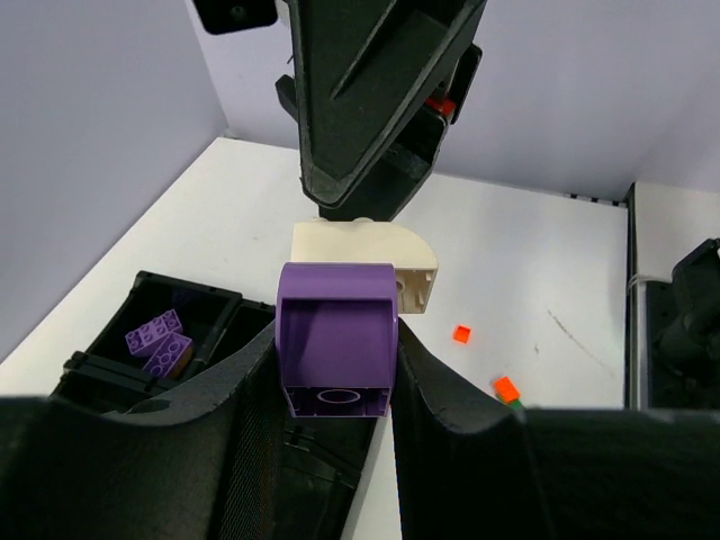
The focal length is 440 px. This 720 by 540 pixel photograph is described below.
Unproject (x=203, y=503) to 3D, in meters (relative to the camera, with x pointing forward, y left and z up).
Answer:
(0.065, 0.023, -0.035)

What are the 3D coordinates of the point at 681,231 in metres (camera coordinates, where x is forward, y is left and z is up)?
(0.576, -0.427, 0.055)

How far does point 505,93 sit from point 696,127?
244 millimetres

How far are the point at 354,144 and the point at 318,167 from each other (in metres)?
0.013

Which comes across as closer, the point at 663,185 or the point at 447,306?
the point at 447,306

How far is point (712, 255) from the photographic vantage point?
0.378 m

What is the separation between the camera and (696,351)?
0.413 meters

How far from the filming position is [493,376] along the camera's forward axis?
0.479 m

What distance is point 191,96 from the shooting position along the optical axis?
738 mm

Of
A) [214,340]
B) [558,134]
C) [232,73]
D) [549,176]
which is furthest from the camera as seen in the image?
[232,73]

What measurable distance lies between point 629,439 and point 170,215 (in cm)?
73.8

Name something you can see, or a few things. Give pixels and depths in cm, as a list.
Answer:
- purple lego (336, 339): 11.8 cm
- cream-white lego (362, 254): 14.2 cm

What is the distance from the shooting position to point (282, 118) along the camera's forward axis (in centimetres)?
78.8

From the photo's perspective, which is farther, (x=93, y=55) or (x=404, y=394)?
(x=93, y=55)

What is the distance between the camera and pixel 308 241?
14.5cm

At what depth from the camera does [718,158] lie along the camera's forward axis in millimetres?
581

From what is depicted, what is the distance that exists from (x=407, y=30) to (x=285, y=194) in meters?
0.586

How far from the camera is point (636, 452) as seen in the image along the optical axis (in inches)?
1.26
